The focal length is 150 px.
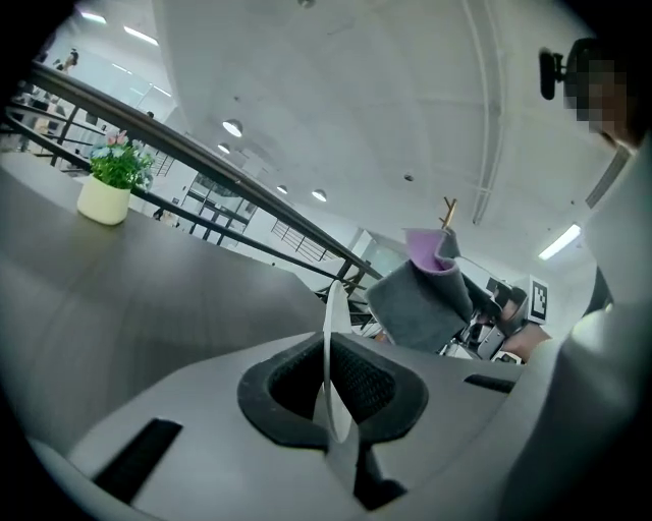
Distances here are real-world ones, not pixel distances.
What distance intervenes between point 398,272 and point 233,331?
0.278m

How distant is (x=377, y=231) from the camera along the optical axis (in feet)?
14.734

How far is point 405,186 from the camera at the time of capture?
382.1 cm

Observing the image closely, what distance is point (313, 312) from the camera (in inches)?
18.66

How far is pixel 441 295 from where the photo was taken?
201 millimetres

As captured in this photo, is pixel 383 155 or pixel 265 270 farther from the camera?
pixel 383 155

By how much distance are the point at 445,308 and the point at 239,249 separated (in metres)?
8.858

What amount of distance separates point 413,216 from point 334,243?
3.854 meters

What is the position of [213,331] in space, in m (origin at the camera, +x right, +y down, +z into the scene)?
(-0.171, 0.113, 0.190)

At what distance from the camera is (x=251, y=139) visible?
4740 mm

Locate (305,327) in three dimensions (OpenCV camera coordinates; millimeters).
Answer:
(-53, 176, 366)

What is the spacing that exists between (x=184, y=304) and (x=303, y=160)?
245.69 inches

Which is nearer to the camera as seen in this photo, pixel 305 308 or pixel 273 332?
pixel 273 332

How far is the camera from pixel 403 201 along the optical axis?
169.19 inches

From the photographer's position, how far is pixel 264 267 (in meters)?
0.612

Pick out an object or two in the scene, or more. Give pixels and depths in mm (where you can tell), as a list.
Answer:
- plate [328,357]
- cloth [423,296]: 208 mm

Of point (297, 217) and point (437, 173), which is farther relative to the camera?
point (437, 173)

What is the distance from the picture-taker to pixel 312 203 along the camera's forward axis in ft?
20.931
